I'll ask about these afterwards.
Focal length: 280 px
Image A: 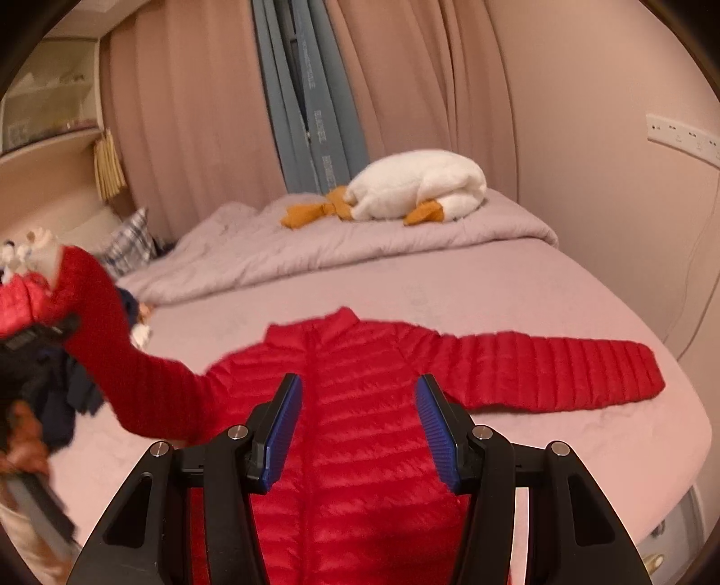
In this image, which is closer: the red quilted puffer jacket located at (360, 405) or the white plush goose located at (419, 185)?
red quilted puffer jacket

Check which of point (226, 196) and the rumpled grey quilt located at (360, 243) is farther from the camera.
point (226, 196)

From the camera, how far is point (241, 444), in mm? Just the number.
70

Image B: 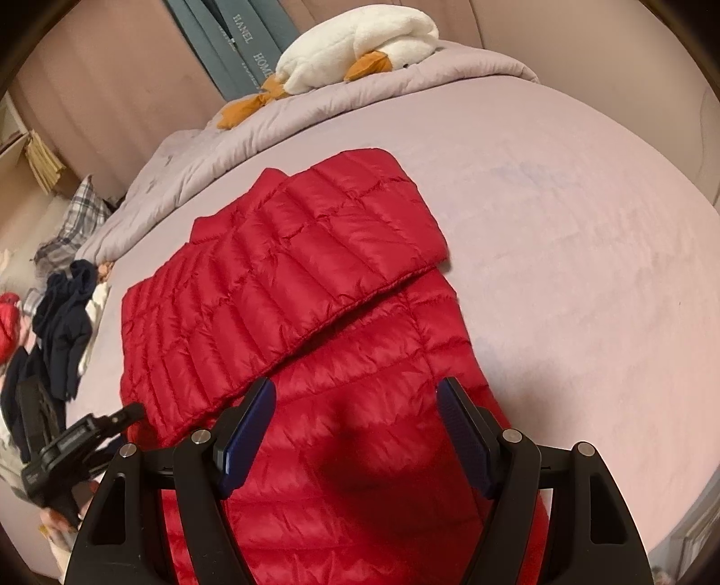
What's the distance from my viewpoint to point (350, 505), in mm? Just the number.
132

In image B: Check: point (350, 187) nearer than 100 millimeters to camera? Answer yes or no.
no

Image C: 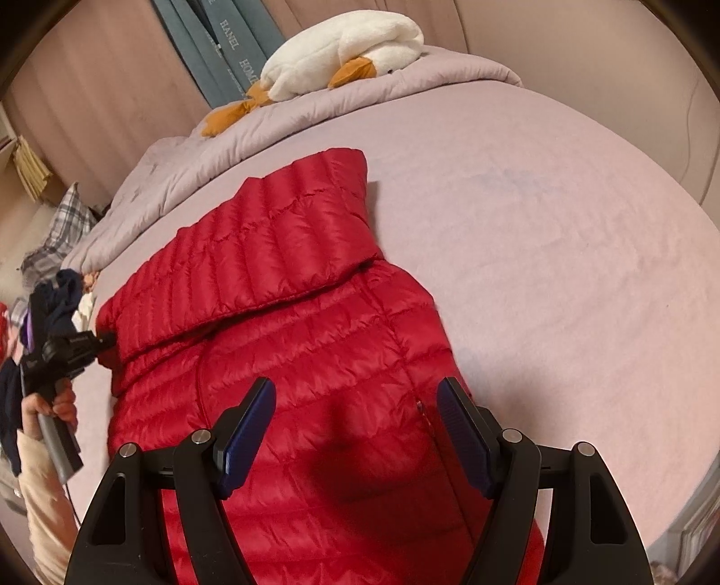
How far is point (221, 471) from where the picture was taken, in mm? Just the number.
62

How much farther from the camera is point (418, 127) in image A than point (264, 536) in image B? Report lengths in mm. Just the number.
1014

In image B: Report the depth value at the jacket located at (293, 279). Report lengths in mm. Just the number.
193

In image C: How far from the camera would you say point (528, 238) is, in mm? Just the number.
205

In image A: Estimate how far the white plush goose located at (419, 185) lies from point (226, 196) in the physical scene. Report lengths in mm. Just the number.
1092

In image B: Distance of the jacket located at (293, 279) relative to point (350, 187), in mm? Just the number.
93

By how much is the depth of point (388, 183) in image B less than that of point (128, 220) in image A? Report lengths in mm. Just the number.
760

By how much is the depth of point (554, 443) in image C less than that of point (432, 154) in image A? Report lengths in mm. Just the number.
624

